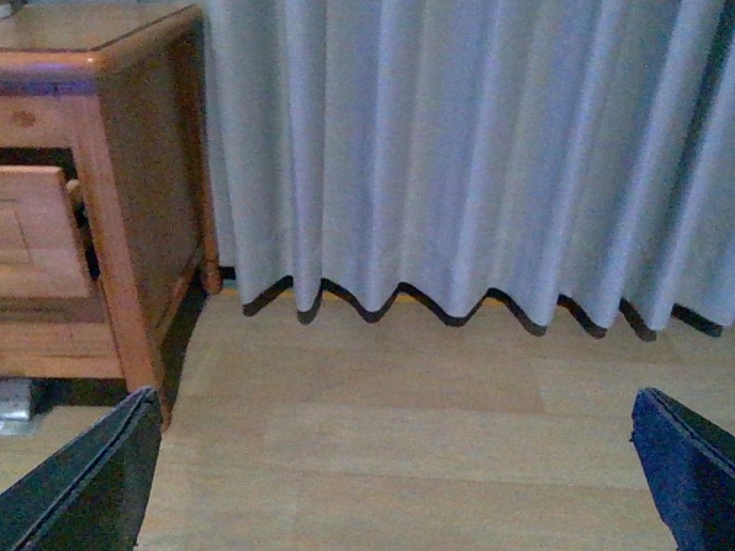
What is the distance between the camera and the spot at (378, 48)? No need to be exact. It's roughly 804 millimetres from the lens.
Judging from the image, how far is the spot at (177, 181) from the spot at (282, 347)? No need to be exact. Roughly 322 millimetres.
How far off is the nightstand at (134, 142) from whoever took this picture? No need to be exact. Depth: 627 millimetres.
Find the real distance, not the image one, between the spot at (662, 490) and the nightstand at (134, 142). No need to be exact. That's roughly 640 millimetres.
